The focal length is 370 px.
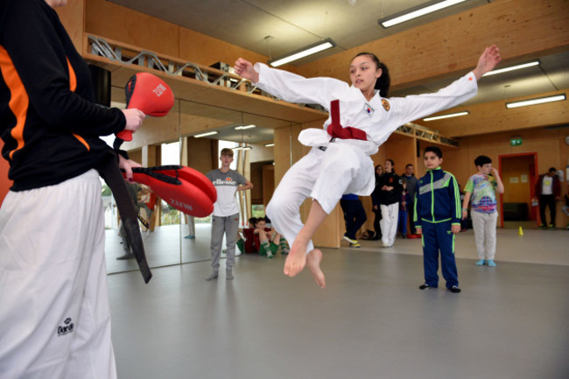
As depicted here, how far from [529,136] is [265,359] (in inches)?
563

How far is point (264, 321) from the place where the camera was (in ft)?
10.7

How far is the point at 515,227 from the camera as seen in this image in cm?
1341

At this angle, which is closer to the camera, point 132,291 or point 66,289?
point 66,289

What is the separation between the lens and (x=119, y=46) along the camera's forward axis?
4.78m

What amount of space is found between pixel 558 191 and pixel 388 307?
11.1 metres

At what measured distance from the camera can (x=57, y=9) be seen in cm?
434

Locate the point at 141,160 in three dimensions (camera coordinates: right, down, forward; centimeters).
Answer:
(-271, -55, 704)

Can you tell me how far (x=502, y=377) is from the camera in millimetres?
2203

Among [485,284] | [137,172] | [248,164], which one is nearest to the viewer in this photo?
[137,172]

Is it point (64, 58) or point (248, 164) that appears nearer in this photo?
point (64, 58)

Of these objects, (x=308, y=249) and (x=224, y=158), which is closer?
(x=308, y=249)

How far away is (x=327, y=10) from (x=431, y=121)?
338 inches

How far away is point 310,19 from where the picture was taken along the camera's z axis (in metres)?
6.57

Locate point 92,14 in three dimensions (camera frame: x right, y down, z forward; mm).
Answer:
(-2969, -2705, 5734)

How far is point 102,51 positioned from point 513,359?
5140 millimetres

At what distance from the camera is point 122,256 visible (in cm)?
608

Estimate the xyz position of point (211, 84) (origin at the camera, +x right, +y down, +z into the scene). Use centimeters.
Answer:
(-113, -162, 573)

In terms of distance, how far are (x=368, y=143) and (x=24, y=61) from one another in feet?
5.10

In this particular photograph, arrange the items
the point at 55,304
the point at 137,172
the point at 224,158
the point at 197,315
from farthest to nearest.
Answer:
the point at 224,158
the point at 197,315
the point at 137,172
the point at 55,304

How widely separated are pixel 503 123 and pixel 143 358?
13538 mm

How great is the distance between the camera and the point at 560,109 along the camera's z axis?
1170 cm

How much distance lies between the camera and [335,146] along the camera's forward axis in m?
1.91
